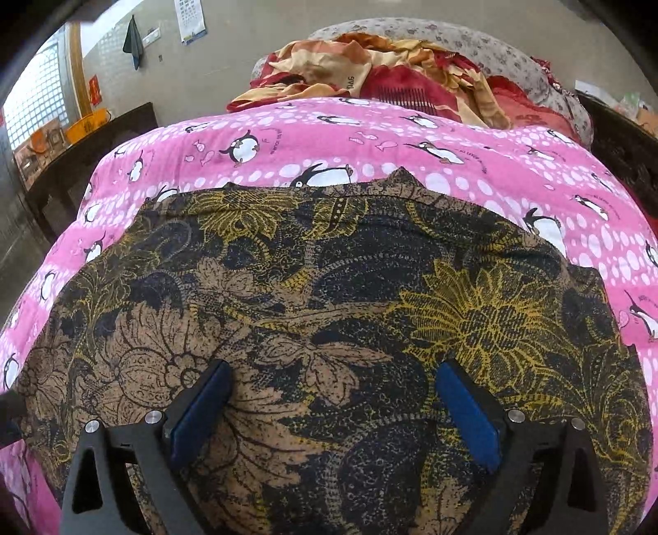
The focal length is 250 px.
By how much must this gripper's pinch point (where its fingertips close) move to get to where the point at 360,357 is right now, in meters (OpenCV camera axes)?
(0.011, -0.008, -0.026)

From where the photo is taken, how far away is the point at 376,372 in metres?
0.099

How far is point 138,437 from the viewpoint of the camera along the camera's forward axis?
0.050 metres

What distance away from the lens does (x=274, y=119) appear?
24.0cm

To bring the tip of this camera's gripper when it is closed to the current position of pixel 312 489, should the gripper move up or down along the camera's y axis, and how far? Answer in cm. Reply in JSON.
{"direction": "down", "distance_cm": 3.4}

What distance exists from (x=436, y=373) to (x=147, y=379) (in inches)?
5.35

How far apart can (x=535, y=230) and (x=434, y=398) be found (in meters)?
0.157

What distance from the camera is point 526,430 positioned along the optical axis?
5.3 centimetres

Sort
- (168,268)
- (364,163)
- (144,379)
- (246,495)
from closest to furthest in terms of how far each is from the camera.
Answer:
(246,495) → (144,379) → (168,268) → (364,163)

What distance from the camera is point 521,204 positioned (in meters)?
0.156

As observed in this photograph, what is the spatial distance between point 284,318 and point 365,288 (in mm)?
42

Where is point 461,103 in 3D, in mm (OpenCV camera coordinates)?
(339, -485, 464)

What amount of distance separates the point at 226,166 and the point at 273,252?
146 mm

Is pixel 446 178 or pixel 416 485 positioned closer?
pixel 416 485

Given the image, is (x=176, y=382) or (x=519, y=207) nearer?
(x=176, y=382)

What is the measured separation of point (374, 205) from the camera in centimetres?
14.6

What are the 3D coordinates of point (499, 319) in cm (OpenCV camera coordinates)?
(8.6, 1.5, 10.9)

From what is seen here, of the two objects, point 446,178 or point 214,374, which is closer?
point 214,374

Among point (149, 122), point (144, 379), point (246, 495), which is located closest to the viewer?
point (246, 495)

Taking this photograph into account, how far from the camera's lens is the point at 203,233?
16.5 cm

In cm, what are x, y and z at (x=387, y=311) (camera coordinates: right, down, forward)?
(2.6, 1.0, 11.8)

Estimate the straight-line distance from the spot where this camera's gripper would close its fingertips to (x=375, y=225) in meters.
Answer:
0.078

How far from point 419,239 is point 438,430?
9.8 centimetres

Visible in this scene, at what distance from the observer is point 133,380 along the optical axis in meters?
0.092

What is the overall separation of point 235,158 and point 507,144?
359mm

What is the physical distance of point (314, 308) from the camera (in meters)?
0.122

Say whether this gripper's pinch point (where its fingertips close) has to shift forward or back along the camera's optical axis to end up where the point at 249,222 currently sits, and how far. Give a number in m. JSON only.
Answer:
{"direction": "forward", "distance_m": 0.028}
